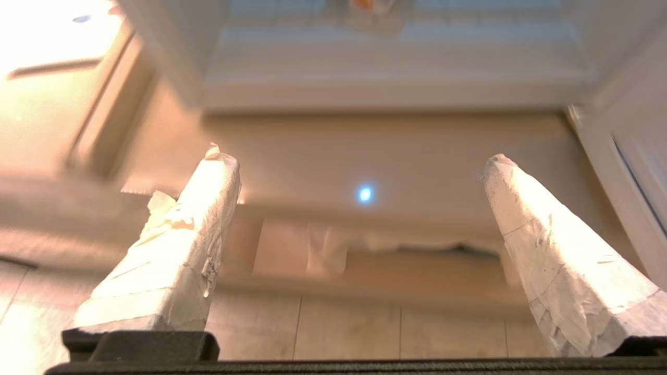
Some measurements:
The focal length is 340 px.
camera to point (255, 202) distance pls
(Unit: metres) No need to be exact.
0.30 m
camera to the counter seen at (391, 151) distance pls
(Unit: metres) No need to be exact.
0.30 m
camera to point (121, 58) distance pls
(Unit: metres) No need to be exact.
0.32 m
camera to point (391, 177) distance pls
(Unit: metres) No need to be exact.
0.29 m
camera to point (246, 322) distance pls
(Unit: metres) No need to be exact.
1.08 m
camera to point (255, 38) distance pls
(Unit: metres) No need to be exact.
0.29 m
